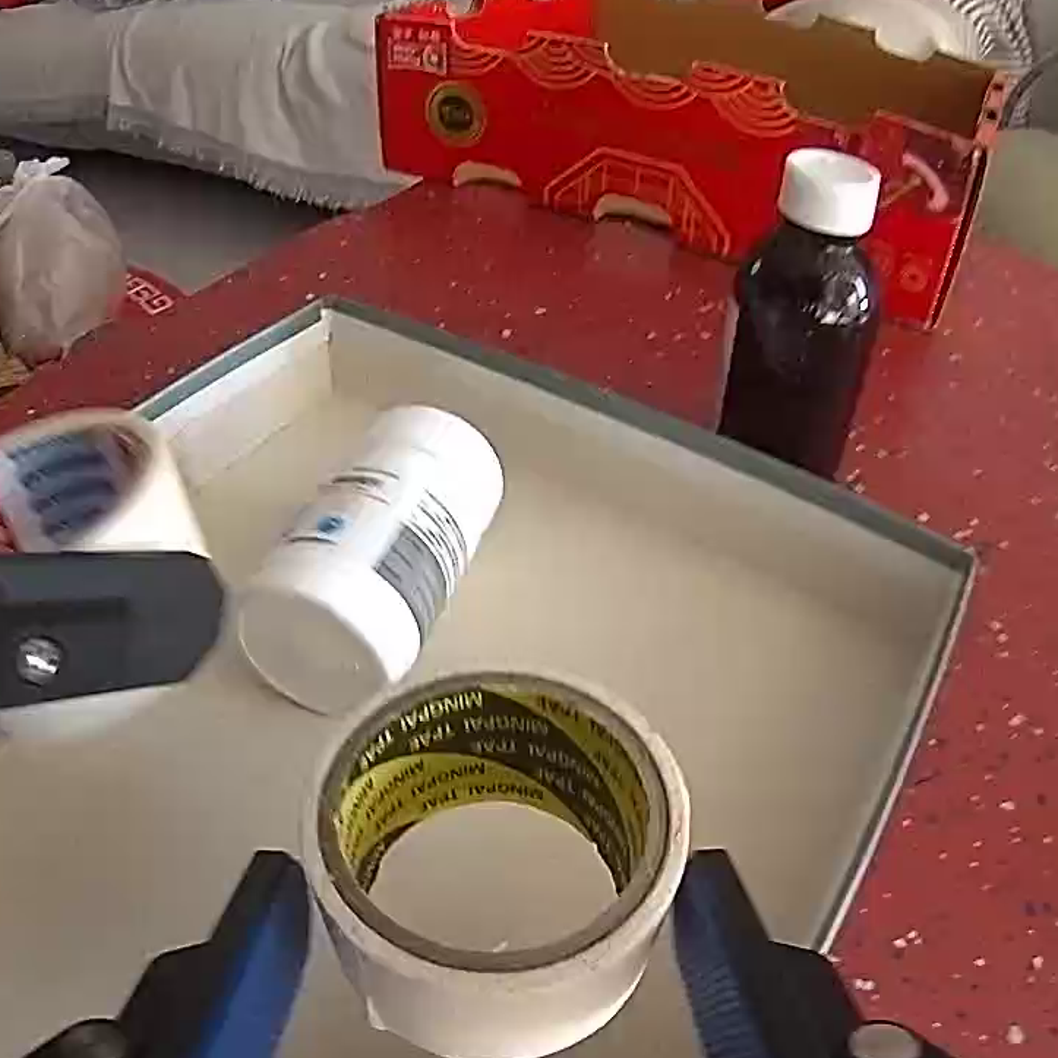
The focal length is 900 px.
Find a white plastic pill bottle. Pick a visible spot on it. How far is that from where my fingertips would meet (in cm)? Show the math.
Where the fingertips would meet: pixel (497, 889), depth ≈ 12.9 cm
White plastic pill bottle: pixel (338, 612), depth ≈ 17.1 cm
Ahead = object depth - fingertip depth = 17.1 - 12.9 = 4.2 cm
Right of the fingertips ≈ -3.0 cm
Down from the fingertips ≈ -4.2 cm
Total distance = √(ahead² + right² + down²) = √(4.2² + (-3.0)² + (-4.2)²) = 6.7 cm
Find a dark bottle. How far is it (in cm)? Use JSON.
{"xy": [811, 289], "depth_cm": 20.6}
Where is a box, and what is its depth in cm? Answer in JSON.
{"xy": [608, 97], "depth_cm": 33.8}
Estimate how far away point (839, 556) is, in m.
0.212
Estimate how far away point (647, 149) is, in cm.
34.8
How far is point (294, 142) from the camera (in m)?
1.270
